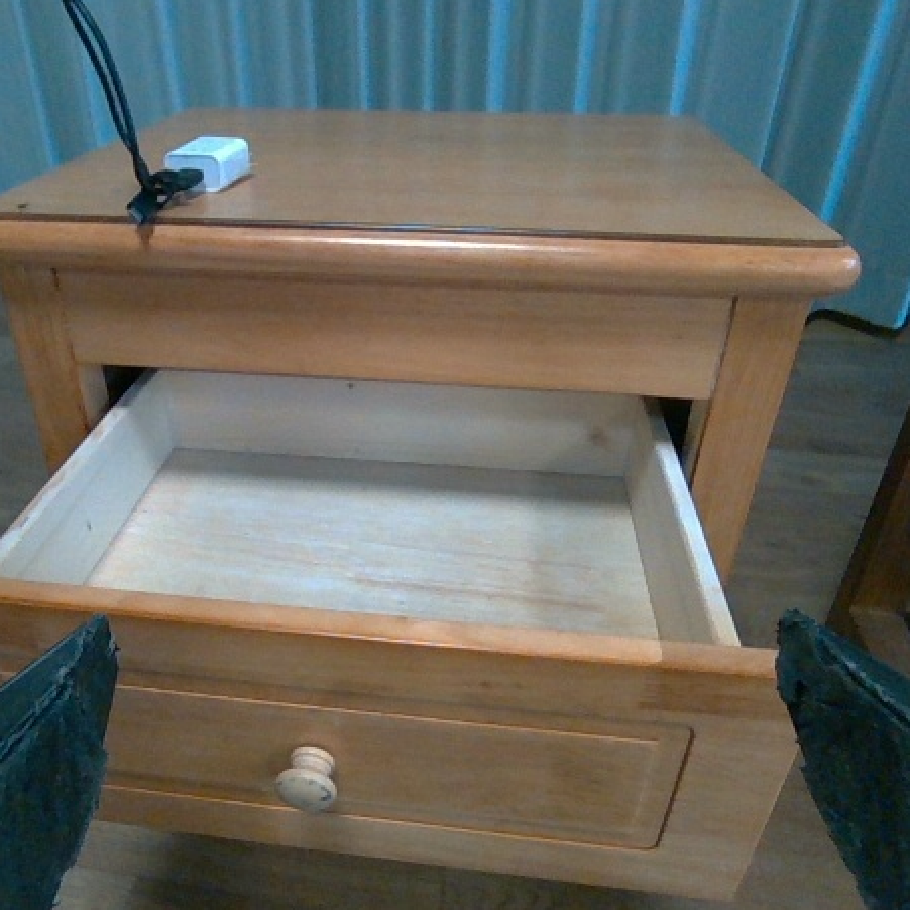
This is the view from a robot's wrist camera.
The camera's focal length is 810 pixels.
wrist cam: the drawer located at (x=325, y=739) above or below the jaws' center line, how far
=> down: 19.6cm
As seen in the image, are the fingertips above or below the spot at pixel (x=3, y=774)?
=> above
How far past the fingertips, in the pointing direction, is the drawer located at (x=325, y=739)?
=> 15.1cm
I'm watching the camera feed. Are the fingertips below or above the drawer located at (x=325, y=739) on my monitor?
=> above
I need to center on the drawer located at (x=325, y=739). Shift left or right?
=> left
